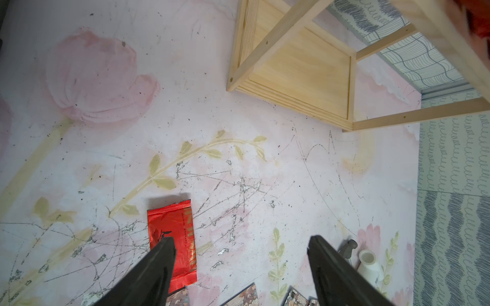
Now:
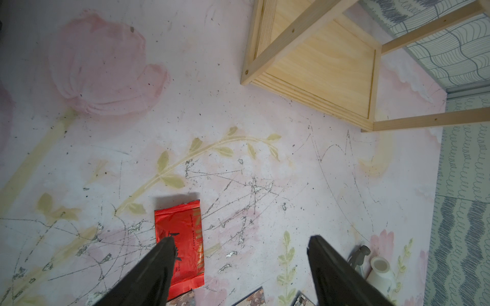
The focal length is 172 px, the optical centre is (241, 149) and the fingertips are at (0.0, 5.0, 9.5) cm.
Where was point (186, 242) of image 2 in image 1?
[178, 240]
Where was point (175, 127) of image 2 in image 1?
[166, 132]
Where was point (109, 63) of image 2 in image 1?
[102, 75]
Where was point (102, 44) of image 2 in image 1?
[96, 58]
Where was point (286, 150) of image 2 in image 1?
[272, 151]
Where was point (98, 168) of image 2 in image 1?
[93, 172]
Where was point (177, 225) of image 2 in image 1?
[169, 223]
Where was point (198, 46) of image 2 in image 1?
[186, 57]
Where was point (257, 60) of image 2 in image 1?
[240, 68]
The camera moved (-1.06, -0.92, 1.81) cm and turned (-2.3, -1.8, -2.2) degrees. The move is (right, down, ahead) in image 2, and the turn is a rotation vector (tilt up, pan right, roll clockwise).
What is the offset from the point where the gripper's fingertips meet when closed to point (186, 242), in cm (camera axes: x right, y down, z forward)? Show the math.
In image 1: (178, 240)
Lens distortion: small
Without the rotation = (178, 240) rotated by (2.3, 1.8, 2.2) degrees = (182, 228)
Disparity in y = 228 − 242 = -14 px
Pixels from centre = 228 − 149 = 79 px
Depth = (focal length × move down − pixels from centre × move ahead) / disparity = (172 × (-0.92) − 79 × 1.81) / (-14) = (-158.24 − 142.99) / (-14) = -301.23 / (-14) = 21.5 cm
Right of the camera ≈ -6.9 cm
Down from the camera ≈ 11.0 cm
From the fingertips = (right, down, depth) − fingertips = (-6.9, 11.0, 21.5) − (0.0, 5.0, 9.5) = (-6.9, 6.0, 12.0) cm
Would closing now pinch that exact spot? no
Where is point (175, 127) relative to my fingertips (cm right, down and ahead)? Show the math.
In image 1: (166, 132)
Lens distortion: small
Without the rotation = (166, 132) rotated by (2.3, 1.8, 2.2) degrees = (173, 123)
Disparity in y = 123 − 127 = -4 px, too small to triangulate
Depth ≈ 22.3 cm
Right of the camera ≈ -8.5 cm
Down from the camera ≈ -2.6 cm
From the fingertips = (right, down, depth) − fingertips = (-8.5, -2.6, 22.3) − (0.0, 5.0, 9.5) = (-8.5, -7.6, 12.8) cm
Would closing now pinch that exact spot? no
